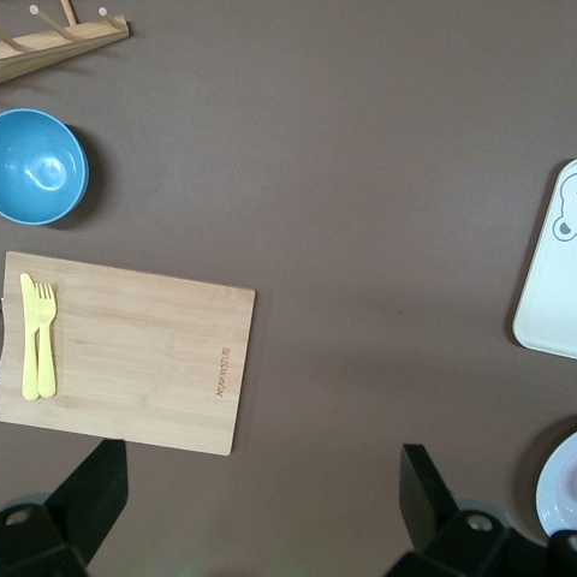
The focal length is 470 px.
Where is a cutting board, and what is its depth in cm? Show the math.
Location: (149, 348)
Opposite edges: (3, 336), (242, 372)
Span in the image = √((242 - 3)² + (372 - 336)²) = 242 px
True span ≈ 32.6 cm
Depth = focal length × true span / span in the image = 470 × 32.6 / 242 = 63.3 cm
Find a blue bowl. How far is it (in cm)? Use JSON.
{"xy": [29, 161], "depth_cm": 58.3}
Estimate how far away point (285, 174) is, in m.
0.615
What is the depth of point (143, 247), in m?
0.622
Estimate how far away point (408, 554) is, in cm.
8.7
